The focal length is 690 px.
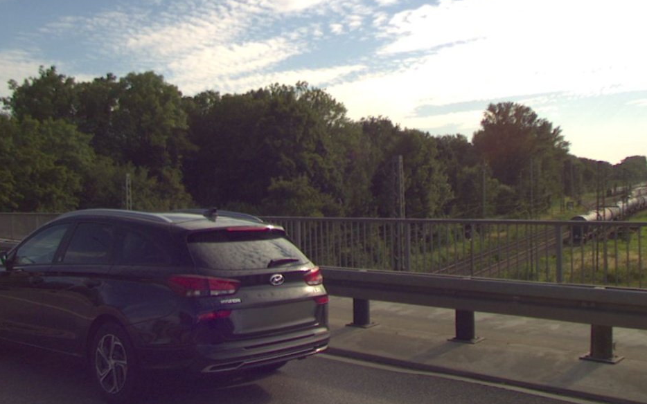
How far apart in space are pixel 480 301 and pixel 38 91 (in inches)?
3052

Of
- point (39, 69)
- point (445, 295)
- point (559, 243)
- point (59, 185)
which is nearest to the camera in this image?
point (445, 295)

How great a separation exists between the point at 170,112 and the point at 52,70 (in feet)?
48.3

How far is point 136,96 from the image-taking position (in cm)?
7837

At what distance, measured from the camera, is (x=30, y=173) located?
5606 centimetres

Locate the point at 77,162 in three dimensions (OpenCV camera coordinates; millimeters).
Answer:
(-22921, -3512, 62810)

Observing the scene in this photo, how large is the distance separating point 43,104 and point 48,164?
20.3m

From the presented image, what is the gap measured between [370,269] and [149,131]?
2836 inches

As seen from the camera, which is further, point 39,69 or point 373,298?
point 39,69

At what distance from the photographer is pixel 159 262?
4.99 m

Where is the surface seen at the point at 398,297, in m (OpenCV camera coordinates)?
(0.76, 0.95, 7.17)

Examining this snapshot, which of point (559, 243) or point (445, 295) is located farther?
point (559, 243)

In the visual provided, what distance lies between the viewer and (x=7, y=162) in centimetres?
5817

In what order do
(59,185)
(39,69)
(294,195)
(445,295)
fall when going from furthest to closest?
1. (39,69)
2. (294,195)
3. (59,185)
4. (445,295)

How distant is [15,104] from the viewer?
7734 centimetres

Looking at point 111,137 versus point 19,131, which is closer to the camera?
point 19,131

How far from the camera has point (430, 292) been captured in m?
7.00

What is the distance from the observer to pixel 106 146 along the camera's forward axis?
250ft

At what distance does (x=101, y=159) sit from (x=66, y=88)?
41.2 ft

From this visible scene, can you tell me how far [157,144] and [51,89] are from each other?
13.7 metres

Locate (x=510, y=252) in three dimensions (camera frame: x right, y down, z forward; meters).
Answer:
(2.52, 0.67, 9.62)

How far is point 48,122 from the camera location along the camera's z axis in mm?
76083

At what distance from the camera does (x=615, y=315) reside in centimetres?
589
